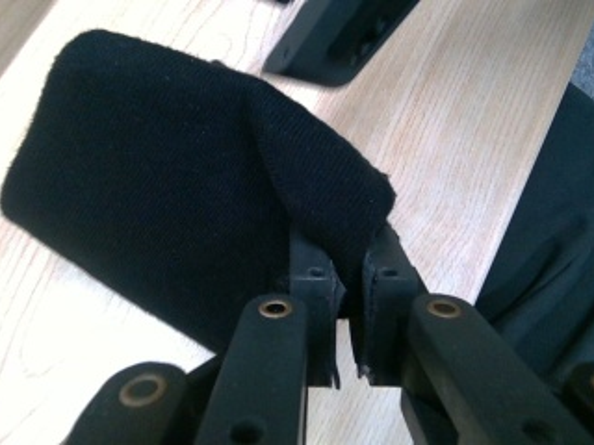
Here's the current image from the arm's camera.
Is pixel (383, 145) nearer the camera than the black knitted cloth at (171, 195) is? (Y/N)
N.
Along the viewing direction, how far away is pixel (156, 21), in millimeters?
159 mm.
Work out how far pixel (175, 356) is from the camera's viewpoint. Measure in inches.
5 in.
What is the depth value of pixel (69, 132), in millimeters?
92 mm.
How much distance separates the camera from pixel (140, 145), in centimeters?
9 cm.
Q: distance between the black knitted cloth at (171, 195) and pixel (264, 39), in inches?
4 in.
